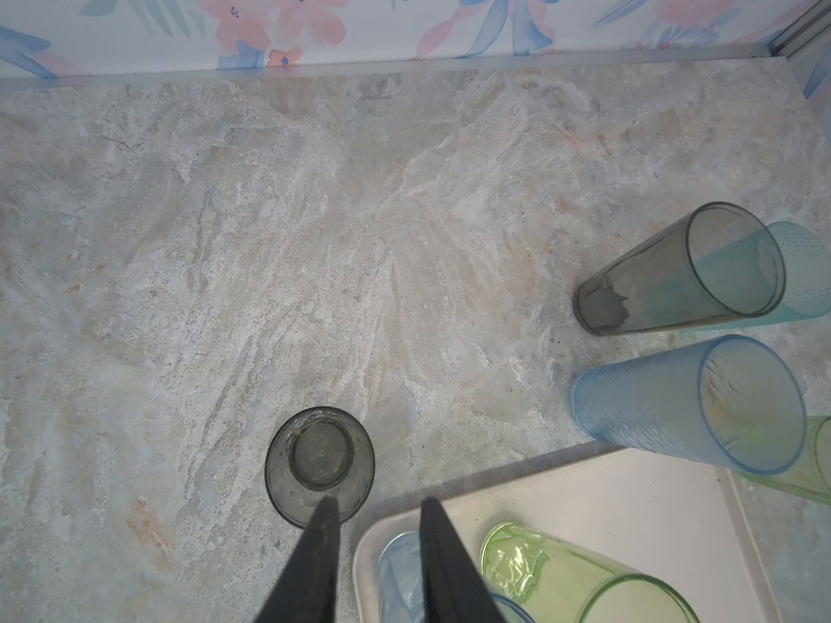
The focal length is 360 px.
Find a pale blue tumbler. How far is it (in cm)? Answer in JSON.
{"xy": [653, 399], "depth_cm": 26.2}
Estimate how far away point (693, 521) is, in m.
0.354
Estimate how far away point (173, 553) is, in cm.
28.4
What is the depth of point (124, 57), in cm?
37.2
